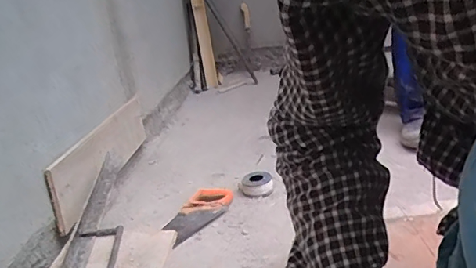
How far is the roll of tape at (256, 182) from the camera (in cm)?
125.1
